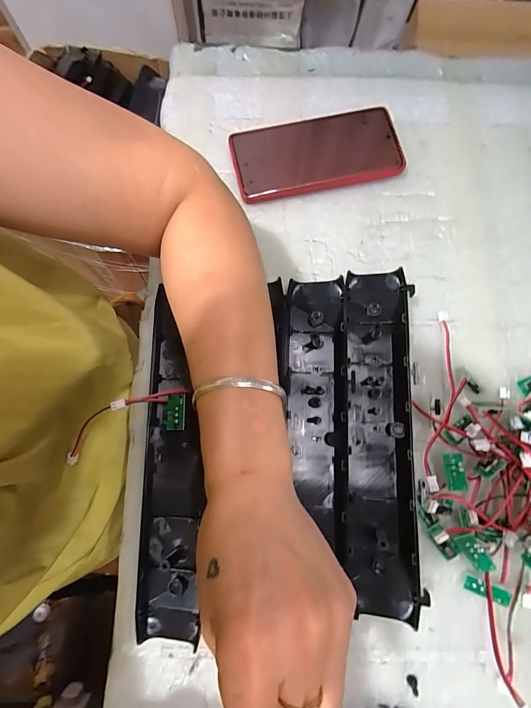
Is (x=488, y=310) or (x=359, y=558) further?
(x=488, y=310)

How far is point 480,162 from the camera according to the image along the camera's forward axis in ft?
1.141

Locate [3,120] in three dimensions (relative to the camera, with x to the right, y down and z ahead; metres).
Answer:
(-0.118, -0.104, 0.145)

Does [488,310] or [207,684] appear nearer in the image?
[207,684]

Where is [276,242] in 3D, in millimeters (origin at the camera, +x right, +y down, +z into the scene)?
(10, -106, 319)

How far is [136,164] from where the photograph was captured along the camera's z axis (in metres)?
0.176

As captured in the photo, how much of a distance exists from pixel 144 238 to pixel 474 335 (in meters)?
0.292

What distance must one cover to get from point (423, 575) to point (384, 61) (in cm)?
49.8

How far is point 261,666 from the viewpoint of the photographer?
0.110 meters

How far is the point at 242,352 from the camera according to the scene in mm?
191

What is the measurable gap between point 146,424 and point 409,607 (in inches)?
9.66

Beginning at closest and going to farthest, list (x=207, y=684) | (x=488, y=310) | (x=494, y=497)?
1. (x=207, y=684)
2. (x=494, y=497)
3. (x=488, y=310)

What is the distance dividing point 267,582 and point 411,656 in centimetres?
21.8

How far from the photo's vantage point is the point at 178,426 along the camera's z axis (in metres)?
0.259

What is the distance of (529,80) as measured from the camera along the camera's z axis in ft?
1.218

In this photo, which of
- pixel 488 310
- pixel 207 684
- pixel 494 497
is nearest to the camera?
pixel 207 684

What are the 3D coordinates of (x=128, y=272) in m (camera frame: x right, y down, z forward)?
(-0.324, -0.190, 0.772)

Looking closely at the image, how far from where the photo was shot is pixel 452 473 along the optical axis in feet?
0.874

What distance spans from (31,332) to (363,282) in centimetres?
26.0

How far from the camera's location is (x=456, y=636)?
0.257 metres

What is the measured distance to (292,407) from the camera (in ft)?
0.934

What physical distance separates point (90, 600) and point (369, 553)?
102.2 centimetres
